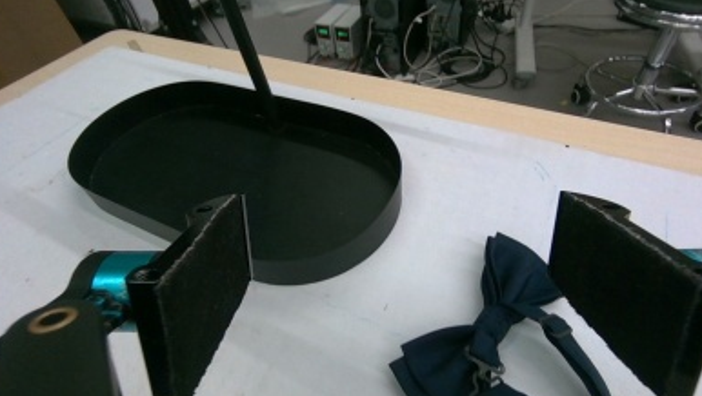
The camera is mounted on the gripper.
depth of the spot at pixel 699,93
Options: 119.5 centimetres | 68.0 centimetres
119.5 centimetres
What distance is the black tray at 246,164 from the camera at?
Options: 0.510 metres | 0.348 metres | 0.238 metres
0.348 metres
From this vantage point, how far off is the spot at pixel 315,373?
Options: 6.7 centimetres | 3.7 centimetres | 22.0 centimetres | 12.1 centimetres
22.0 centimetres
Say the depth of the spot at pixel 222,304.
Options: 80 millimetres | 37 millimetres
80 millimetres
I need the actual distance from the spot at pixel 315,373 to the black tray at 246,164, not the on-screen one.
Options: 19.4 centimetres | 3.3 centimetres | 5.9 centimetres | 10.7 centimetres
19.4 centimetres
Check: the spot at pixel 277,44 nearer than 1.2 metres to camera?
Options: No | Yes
No
